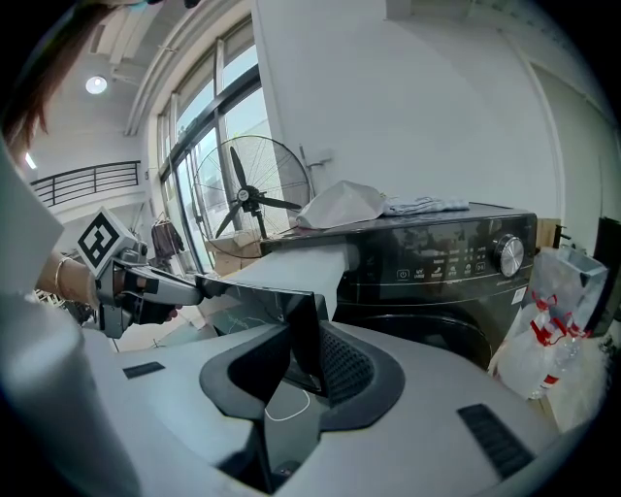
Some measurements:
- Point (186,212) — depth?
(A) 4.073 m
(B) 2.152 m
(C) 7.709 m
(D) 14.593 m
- B
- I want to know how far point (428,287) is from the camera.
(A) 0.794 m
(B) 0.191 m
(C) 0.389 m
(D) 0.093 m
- B
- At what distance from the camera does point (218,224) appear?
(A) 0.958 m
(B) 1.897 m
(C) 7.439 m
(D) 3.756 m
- B
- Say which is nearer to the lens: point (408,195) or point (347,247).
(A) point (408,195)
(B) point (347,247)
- B
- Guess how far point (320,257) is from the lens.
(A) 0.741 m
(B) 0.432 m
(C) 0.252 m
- C
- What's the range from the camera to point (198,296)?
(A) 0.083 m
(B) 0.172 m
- B
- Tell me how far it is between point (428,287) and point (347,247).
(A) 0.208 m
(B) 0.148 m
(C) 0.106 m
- B
